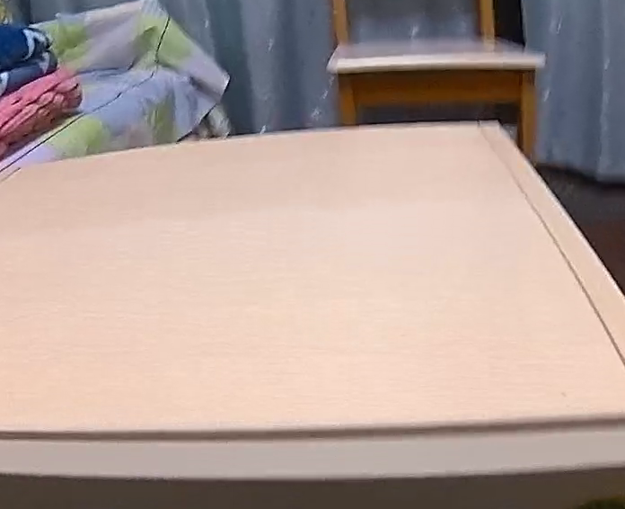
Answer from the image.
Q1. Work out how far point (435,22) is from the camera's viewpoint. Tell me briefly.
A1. Maybe 162.5 centimeters.

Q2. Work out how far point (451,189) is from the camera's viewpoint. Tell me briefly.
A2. Maybe 40.2 centimeters.

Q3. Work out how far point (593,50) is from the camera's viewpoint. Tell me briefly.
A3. Maybe 161.7 centimeters.

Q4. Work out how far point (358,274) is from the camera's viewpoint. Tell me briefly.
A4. Maybe 28.6 centimeters.

